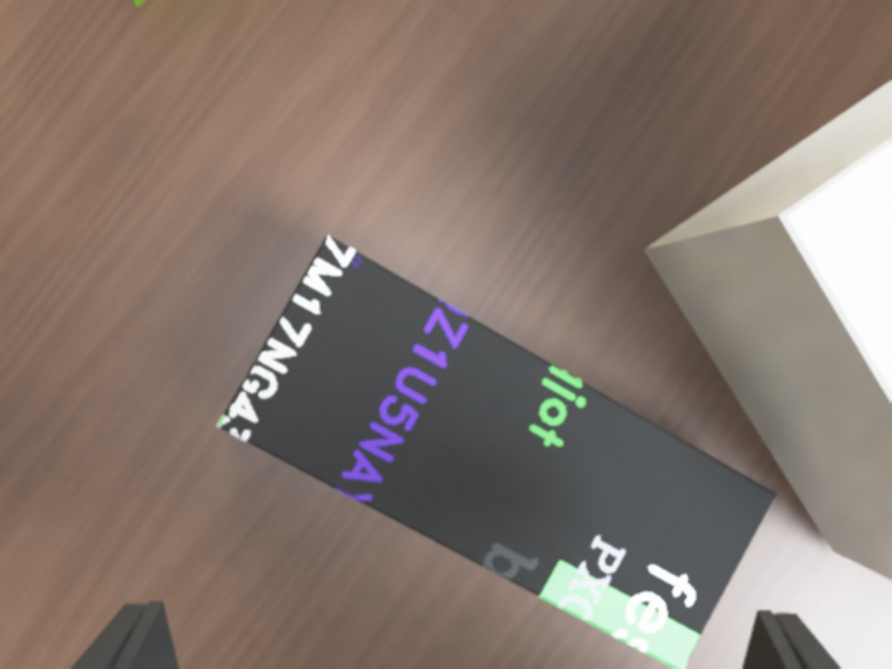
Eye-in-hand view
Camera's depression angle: 83°
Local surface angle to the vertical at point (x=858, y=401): 0°
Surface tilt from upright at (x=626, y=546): 90°
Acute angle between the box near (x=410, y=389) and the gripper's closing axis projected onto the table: 29°
